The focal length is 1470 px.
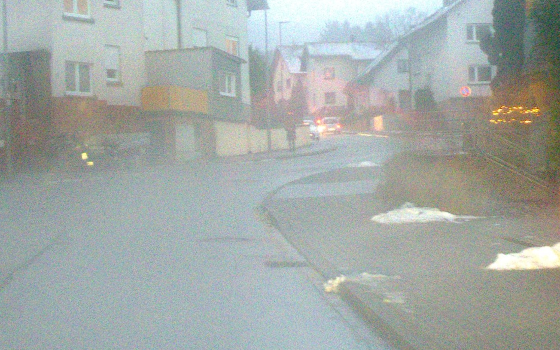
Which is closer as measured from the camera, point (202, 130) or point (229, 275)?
point (229, 275)

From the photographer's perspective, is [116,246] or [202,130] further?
[202,130]

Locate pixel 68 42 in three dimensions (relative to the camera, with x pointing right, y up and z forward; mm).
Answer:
(-7063, 4400, 49054)

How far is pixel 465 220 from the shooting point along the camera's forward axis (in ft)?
69.4

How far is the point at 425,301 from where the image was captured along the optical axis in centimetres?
1218

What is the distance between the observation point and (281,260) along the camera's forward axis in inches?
675

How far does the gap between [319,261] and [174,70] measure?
44.0 m

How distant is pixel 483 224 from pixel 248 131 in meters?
41.1

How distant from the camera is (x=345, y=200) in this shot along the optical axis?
86.8 feet

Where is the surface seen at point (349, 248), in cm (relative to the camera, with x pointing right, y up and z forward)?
(85, -89, 1802)

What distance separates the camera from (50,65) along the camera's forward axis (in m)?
49.2

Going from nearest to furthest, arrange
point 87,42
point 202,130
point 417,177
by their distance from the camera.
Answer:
point 417,177 < point 87,42 < point 202,130

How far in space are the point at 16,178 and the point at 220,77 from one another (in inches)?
839

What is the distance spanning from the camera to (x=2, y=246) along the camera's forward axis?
18.7 metres

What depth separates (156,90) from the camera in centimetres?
5554

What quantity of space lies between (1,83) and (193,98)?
380 inches

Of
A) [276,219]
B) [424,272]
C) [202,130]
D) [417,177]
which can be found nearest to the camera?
[424,272]

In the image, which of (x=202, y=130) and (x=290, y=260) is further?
(x=202, y=130)

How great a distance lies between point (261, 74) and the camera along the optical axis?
74.4 meters

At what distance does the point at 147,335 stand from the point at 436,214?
10.5m

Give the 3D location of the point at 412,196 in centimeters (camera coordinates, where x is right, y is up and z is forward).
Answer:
(237, -38, 2637)

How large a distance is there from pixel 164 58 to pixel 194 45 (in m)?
6.99

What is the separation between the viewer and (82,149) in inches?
1808
